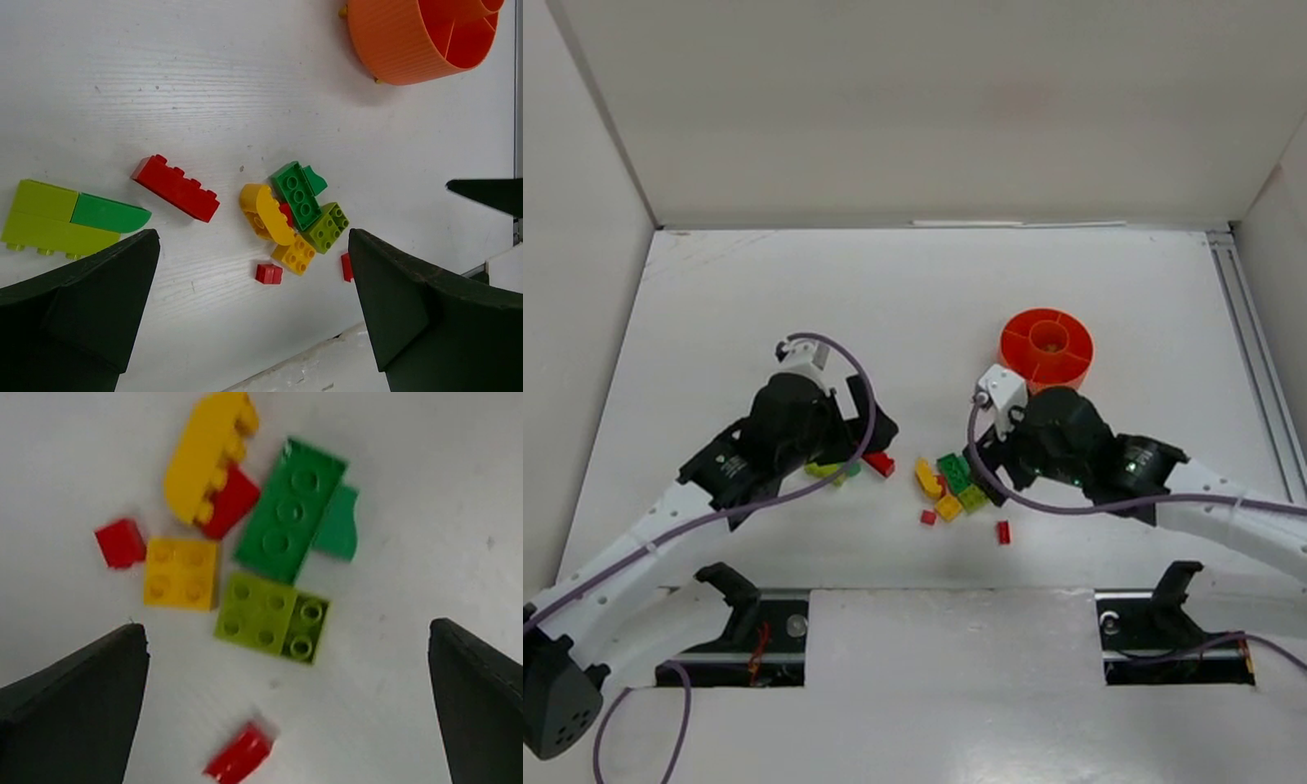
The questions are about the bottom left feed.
- What distance separates the green brick at (x=292, y=512) from the camera in inches? Number only.
= 10.3
- how far between the spot at pixel (x=459, y=527) and the spot at pixel (x=286, y=612)
In inches, please. Number only.
= 3.6
- From this vantage point, how far off is the spot at pixel (x=261, y=445) in inches? Number only.
= 10.7
- Give me the depth of the spot at pixel (x=152, y=407). In inches, please. Number only.
= 10.9
- Depth reading at the spot at pixel (x=424, y=540) in inches? Number only.
= 10.4
